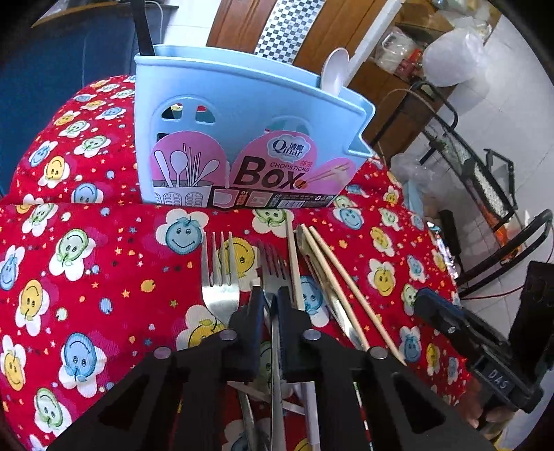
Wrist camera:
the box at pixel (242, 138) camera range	12 cm
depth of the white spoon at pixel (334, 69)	13 cm
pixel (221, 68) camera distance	8 cm
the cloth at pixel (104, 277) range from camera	10 cm
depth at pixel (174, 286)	12 cm
